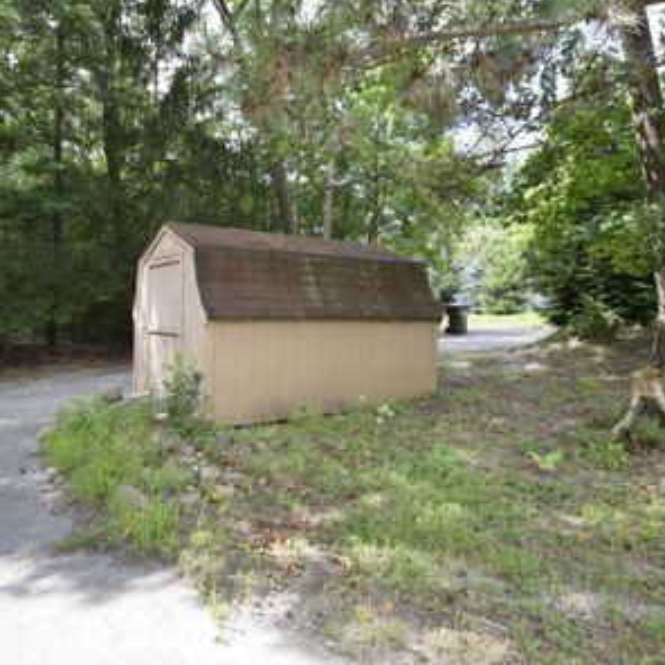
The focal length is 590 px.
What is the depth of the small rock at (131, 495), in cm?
398.2
